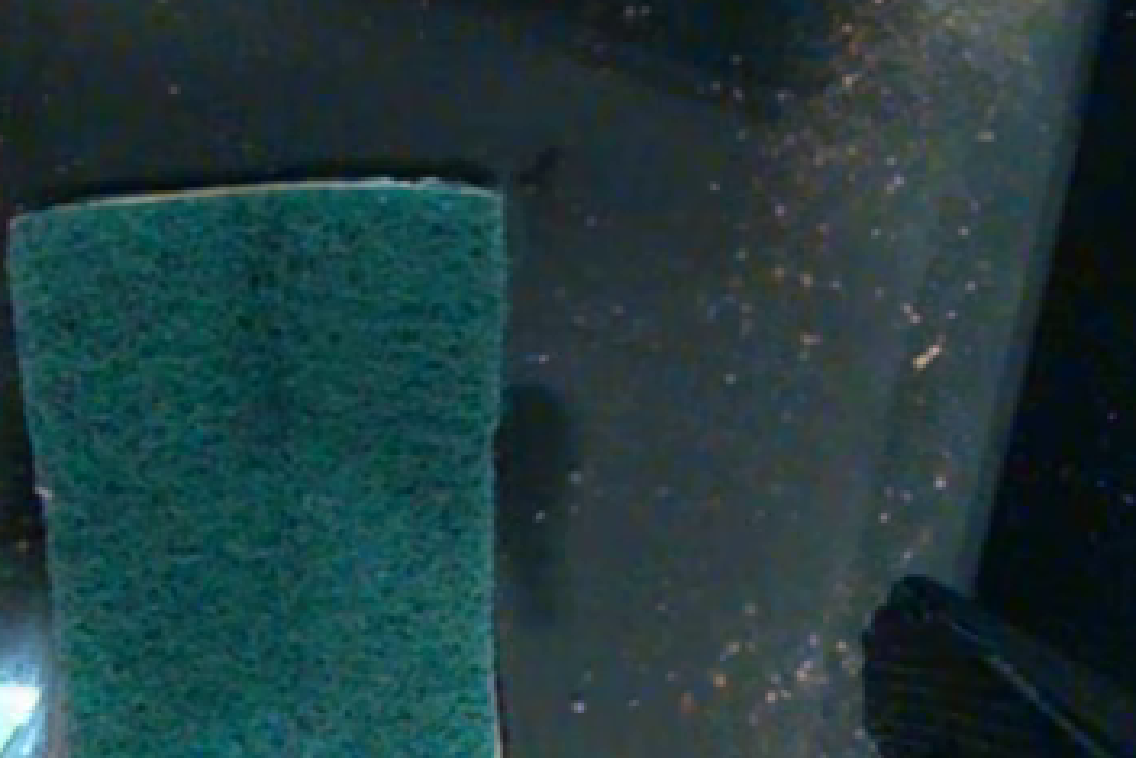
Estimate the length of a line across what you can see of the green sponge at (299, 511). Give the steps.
Actual span ~ 5.5 cm
Opposite edges: (46, 511), (492, 511)
Span in pixels = 492 - 46 = 446 px
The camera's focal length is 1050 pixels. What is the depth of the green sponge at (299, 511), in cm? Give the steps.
Distance from the camera = focal length * actual span / span in pixels = 1050 * 5.5 / 446 = 12.9 cm
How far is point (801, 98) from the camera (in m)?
0.154
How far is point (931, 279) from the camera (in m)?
0.157
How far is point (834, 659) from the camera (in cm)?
15.6
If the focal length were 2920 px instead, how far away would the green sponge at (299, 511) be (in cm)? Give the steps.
Distance from the camera = focal length * actual span / span in pixels = 2920 * 5.5 / 446 = 36.0 cm
